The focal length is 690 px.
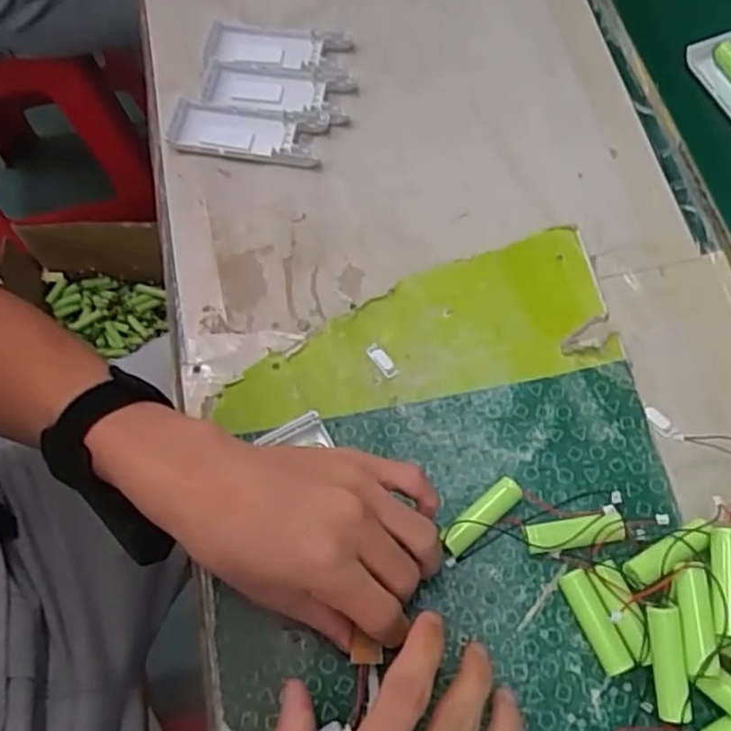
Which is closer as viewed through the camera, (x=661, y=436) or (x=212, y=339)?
(x=661, y=436)

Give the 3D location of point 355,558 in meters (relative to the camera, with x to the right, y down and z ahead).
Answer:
(-0.004, 0.080, 0.288)

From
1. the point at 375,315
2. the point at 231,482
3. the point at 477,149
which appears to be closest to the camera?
the point at 231,482

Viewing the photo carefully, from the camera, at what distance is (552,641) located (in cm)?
34.0

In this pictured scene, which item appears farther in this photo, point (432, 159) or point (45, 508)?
point (45, 508)

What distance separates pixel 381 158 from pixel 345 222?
0.186 ft

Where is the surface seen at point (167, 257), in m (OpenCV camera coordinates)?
(-0.125, -0.068, 0.440)

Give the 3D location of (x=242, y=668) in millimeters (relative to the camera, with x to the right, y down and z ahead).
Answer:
(-60, 148, 341)

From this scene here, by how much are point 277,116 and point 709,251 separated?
0.295m

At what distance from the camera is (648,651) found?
0.318m

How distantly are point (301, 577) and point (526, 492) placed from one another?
0.142 m

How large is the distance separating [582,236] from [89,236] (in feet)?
2.756

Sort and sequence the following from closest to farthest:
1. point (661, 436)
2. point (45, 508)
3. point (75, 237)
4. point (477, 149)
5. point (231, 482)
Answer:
point (231, 482) → point (661, 436) → point (477, 149) → point (45, 508) → point (75, 237)

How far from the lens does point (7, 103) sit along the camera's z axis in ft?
4.499

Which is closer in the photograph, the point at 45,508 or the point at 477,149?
the point at 477,149

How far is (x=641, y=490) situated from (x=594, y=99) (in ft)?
0.880

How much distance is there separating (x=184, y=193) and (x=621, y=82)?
0.306 metres

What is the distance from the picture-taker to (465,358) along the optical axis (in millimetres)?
403

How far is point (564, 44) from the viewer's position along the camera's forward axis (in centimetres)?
48.8

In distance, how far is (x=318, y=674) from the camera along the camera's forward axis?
1.120ft

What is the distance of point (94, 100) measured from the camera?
98.8cm

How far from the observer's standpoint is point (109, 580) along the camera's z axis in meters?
0.539

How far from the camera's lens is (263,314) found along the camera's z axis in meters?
0.420
